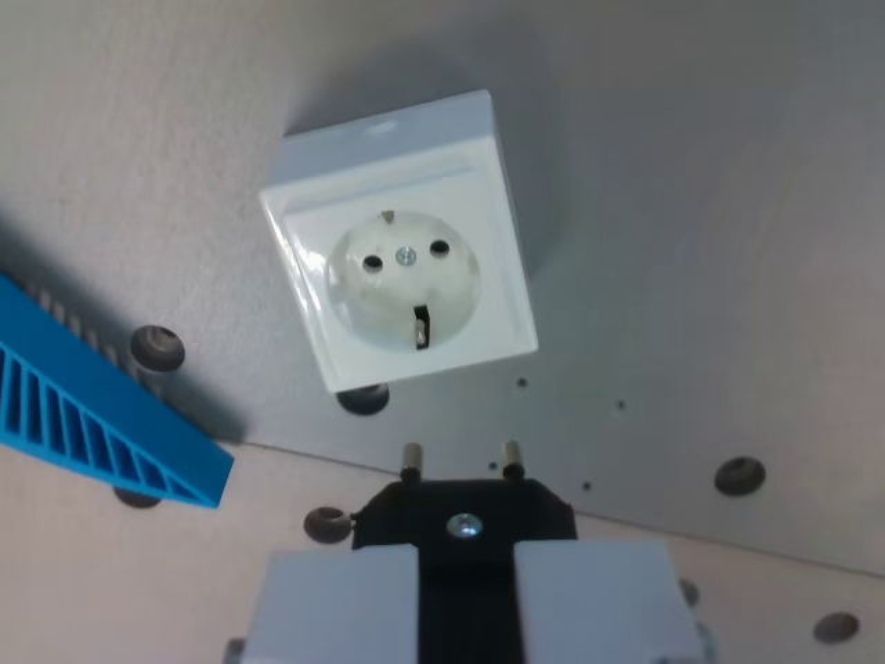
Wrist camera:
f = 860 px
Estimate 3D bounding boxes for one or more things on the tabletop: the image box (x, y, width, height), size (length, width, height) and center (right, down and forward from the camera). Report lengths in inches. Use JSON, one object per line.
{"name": "white power socket", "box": [261, 91, 277, 302], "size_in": [2.3, 2.2, 2.0], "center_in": [-0.4, -1.0, 9.3]}

